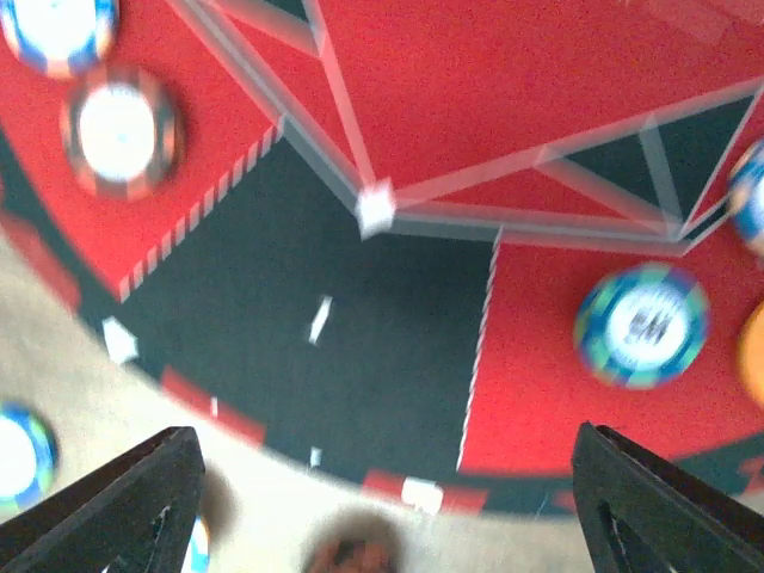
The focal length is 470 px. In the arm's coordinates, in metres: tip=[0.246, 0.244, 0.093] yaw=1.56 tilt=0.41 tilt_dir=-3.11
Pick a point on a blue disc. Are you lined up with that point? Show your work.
Blue disc: pixel (62, 36)
Where the gripper would land: (390, 373)
Error right in the picture: about -0.115 m
Error up in the picture: about 0.120 m
Picture right, in the arm's axes = (cos(yaw), sin(yaw)) = (cos(1.56), sin(1.56)) = (0.011, 1.000)
Picture up, in the arm's axes = (-sin(yaw), cos(yaw)) = (-1.000, 0.011)
Move = error right * picture right + error up * picture up = -0.115 * (0.011, 1.000) + 0.120 * (-1.000, 0.011) = (-0.121, -0.114) m
Target = tip + move = (0.246, 0.244) + (-0.121, -0.114) = (0.125, 0.130) m
Length of the move = sqrt((-0.121)^2 + (-0.114)^2) = 0.166 m
Lined up (within 0.02 m)? 0.166 >= 0.02, so no
